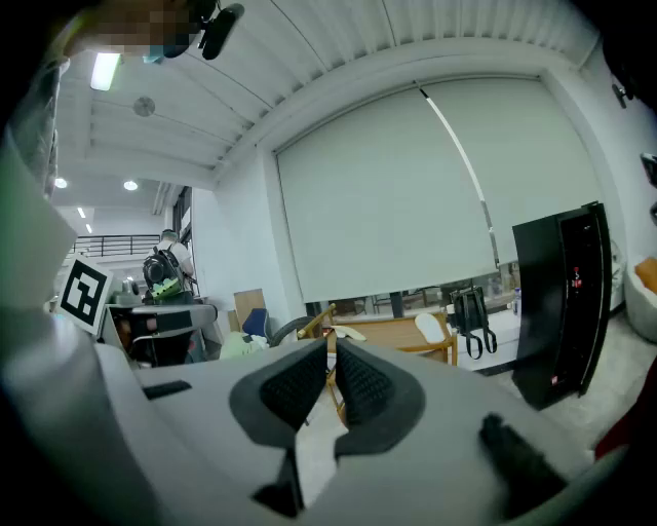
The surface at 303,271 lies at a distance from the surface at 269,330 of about 0.65m.
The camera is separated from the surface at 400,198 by 1.11m.
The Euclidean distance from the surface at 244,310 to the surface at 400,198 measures 2.07m.
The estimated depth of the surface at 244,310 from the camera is 1.75m.
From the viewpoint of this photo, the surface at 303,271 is 1.57m away.
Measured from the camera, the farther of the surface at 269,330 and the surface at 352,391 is the surface at 269,330.
